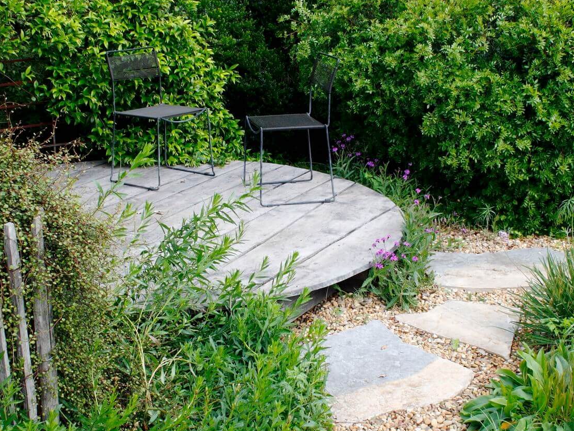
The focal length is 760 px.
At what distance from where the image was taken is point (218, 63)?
6.79 metres

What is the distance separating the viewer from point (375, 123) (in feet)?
19.9

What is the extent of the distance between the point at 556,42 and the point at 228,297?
10.7 feet

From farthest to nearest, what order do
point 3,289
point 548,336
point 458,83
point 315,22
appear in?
point 315,22
point 458,83
point 548,336
point 3,289

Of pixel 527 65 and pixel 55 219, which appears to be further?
pixel 527 65

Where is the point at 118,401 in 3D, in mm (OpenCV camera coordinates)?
(-629, 693, 2797)

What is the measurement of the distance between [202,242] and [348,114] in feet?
10.8

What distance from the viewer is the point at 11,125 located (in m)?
5.92

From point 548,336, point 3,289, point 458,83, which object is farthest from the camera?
point 458,83

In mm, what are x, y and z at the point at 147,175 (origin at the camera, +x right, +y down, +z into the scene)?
(-1040, -294, 5673)

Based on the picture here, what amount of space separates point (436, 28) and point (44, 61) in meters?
2.93

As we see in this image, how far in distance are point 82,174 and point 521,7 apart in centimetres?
329

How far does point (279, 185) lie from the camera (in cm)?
551

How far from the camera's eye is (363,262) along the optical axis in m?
4.19

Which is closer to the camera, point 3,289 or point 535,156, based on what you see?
point 3,289

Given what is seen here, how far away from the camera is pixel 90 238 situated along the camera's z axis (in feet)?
8.65

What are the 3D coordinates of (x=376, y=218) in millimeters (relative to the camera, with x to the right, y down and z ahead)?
(562, 18, 4843)

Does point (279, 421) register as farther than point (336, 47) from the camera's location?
No

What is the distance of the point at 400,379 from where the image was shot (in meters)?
3.51

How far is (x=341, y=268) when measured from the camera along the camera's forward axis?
409 centimetres

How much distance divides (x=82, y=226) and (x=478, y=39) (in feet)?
12.4

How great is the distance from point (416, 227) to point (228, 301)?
185 cm

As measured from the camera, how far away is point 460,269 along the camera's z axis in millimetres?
4856
